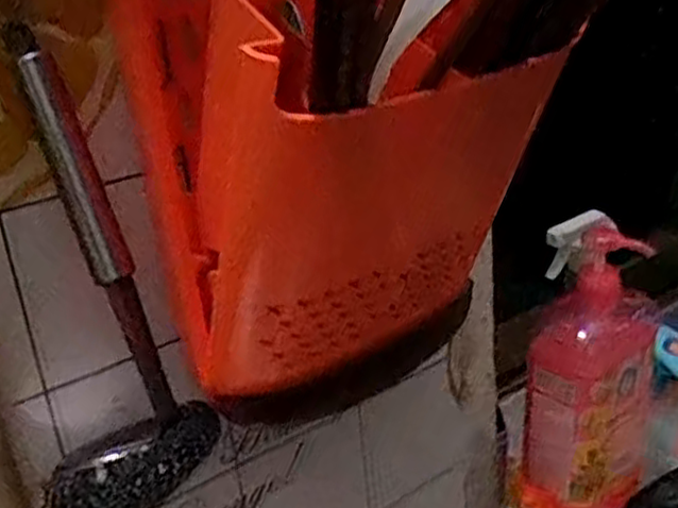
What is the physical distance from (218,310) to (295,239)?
5.3 centimetres

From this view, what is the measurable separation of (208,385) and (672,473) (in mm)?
556

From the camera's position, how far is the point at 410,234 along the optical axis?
0.34m

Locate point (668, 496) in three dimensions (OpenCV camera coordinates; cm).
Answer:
(31.0, 22.8, 73.9)

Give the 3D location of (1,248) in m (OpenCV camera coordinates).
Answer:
(-0.149, -0.003, 0.333)

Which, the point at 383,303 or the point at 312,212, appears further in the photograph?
the point at 383,303

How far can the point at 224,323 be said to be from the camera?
1.116 ft

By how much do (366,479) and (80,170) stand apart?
0.30m

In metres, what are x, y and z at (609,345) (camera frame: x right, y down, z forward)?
(0.227, 0.077, 0.657)

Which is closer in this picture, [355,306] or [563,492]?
[355,306]

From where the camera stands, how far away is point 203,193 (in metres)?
0.32

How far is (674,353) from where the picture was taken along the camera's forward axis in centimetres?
86.9

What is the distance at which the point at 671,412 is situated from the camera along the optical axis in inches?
33.80

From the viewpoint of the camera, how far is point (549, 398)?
0.66 m

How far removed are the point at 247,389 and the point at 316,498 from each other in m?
0.17

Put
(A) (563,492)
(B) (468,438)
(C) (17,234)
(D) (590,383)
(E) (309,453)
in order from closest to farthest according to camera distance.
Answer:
1. (C) (17,234)
2. (E) (309,453)
3. (B) (468,438)
4. (D) (590,383)
5. (A) (563,492)

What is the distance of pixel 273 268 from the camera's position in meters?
0.33

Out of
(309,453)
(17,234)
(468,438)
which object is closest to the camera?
(17,234)

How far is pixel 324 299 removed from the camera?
0.32m

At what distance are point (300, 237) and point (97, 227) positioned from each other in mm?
86

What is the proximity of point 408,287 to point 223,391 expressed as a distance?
9.9 centimetres

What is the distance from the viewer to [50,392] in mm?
366

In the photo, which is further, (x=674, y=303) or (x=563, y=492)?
(x=674, y=303)
